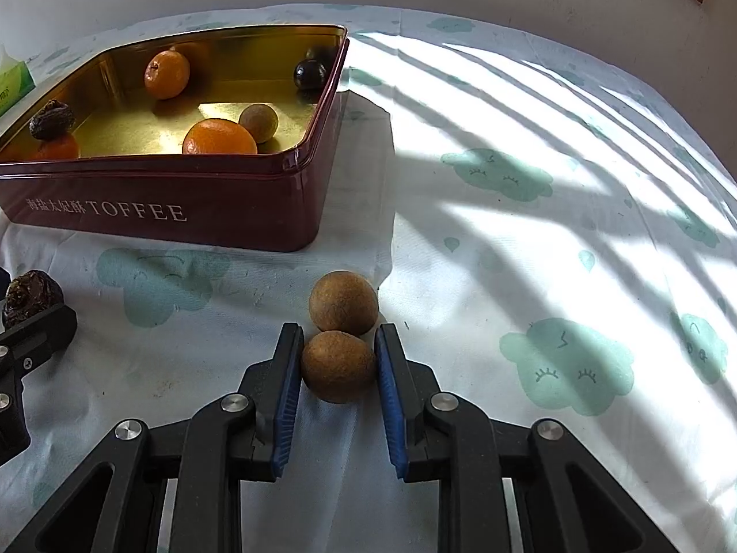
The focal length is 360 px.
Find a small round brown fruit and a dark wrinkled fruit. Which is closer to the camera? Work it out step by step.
Small round brown fruit: at (339, 365), depth ≈ 10.2 cm
Dark wrinkled fruit: at (54, 121), depth ≈ 16.5 cm
Comparison: 10.2 < 16.5
Answer: small round brown fruit
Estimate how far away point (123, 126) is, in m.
0.236
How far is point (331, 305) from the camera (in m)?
0.117
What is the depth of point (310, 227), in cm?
15.4
